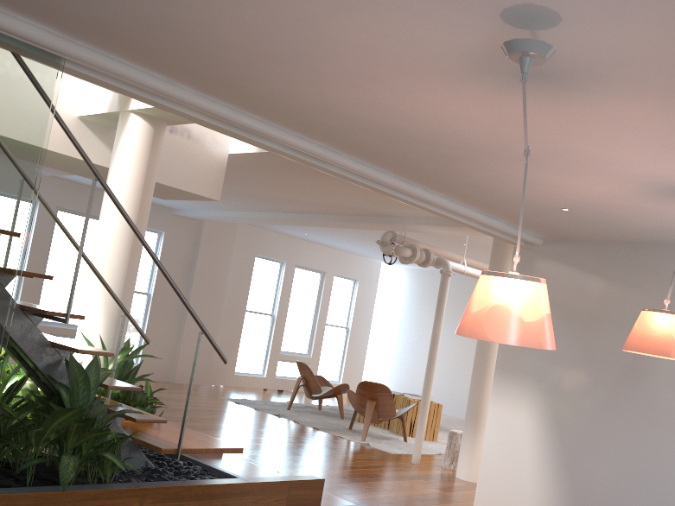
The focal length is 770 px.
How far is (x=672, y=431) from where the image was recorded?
5353 mm

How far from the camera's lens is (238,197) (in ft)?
31.4

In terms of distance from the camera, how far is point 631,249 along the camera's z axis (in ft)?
19.0

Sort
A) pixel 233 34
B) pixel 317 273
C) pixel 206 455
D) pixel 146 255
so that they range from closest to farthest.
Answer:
1. pixel 233 34
2. pixel 206 455
3. pixel 146 255
4. pixel 317 273

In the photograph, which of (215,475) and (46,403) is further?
(215,475)

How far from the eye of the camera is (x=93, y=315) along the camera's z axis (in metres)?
5.25

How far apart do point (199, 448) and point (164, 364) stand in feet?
26.9

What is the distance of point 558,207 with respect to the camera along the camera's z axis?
4.99 metres

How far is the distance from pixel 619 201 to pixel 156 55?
9.08 ft

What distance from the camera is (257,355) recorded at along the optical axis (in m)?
13.7

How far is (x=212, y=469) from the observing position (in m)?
4.65

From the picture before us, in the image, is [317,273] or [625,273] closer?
[625,273]

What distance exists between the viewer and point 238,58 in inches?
124

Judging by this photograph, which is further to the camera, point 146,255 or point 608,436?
point 146,255

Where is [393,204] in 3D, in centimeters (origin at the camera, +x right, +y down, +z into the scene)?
(59, -51, 809)

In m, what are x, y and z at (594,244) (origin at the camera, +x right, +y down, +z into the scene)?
(2.02, -0.06, 6.01)

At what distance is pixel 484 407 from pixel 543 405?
1.86m

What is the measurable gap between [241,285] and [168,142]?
274 inches

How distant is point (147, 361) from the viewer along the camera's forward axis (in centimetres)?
1200

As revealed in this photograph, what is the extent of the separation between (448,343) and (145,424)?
10794 mm

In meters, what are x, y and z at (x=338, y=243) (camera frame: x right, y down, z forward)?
(0.02, -0.16, 13.84)

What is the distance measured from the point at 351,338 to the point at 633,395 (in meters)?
10.1

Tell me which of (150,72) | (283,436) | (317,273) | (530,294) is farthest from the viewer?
(317,273)
